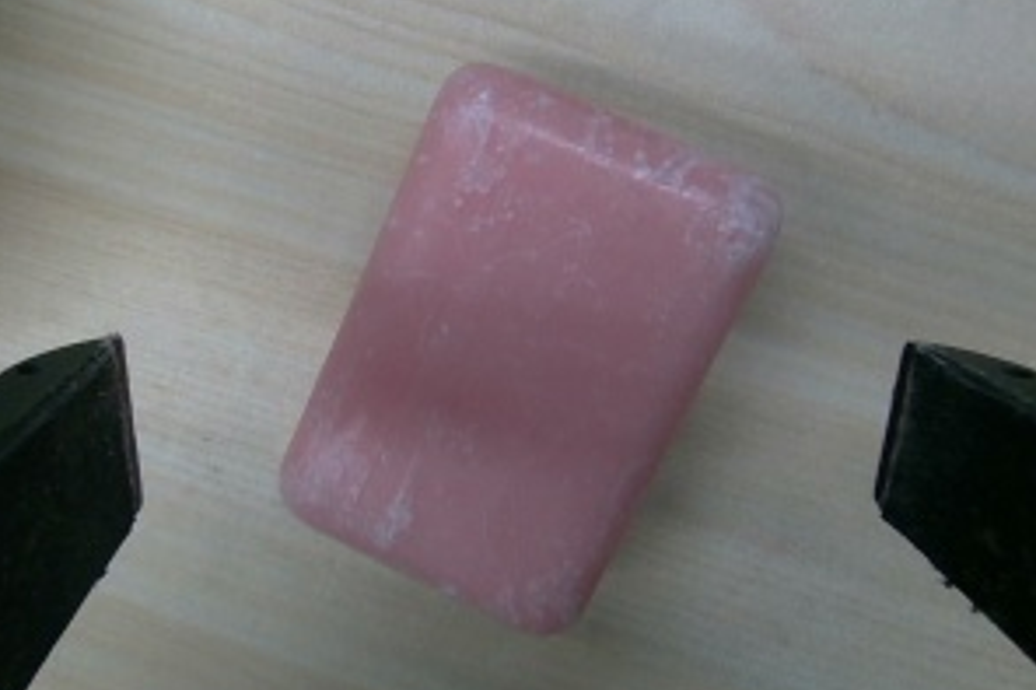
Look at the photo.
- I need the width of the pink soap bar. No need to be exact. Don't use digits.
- Fifty-one millimetres.
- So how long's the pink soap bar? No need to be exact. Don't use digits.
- Seventy-four millimetres.
